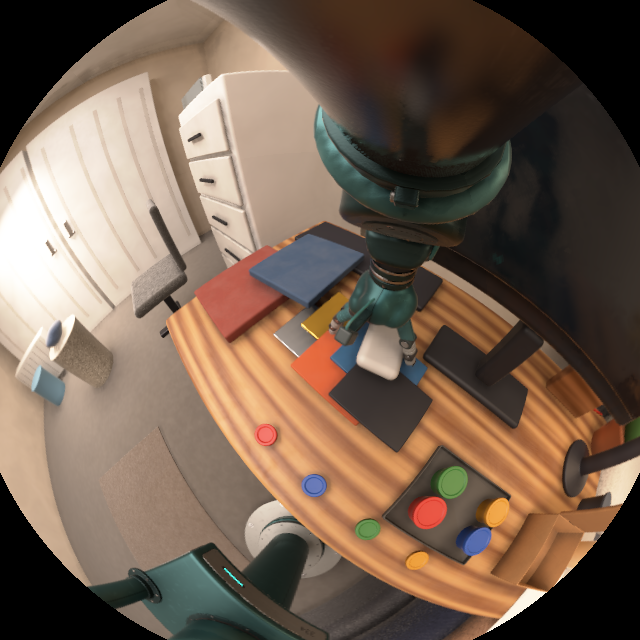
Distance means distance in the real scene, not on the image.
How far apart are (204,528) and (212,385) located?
1068mm

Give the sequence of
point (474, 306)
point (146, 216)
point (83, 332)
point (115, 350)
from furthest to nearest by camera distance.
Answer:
point (146, 216), point (115, 350), point (83, 332), point (474, 306)

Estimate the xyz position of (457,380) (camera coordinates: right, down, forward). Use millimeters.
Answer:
(269, 118, 347)

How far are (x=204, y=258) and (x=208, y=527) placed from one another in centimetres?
232.6

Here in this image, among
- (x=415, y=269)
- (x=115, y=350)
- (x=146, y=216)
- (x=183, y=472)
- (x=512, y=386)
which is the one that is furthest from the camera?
(x=146, y=216)

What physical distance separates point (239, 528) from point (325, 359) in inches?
43.29

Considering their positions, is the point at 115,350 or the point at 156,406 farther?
the point at 115,350

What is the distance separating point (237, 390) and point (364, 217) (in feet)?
1.275

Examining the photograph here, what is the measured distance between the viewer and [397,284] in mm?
237

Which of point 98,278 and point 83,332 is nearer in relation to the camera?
point 83,332

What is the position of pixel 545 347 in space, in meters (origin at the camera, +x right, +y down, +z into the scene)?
(1.277, 0.156, 0.716)

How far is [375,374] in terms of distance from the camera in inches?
14.15

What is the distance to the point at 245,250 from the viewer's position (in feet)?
2.771

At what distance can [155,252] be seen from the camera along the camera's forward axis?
182.7cm

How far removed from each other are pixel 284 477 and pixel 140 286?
4.543 feet

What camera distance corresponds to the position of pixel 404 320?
0.267m

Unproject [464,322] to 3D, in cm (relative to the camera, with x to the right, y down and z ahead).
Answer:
(35.7, 0.6, 44.5)

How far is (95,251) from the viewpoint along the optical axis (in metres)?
1.227

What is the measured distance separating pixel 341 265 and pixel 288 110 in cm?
58.0

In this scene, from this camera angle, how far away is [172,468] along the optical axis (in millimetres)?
818

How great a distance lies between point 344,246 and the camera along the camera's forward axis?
1.889ft

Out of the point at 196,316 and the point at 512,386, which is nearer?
the point at 512,386

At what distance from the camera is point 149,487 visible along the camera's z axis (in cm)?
71.1
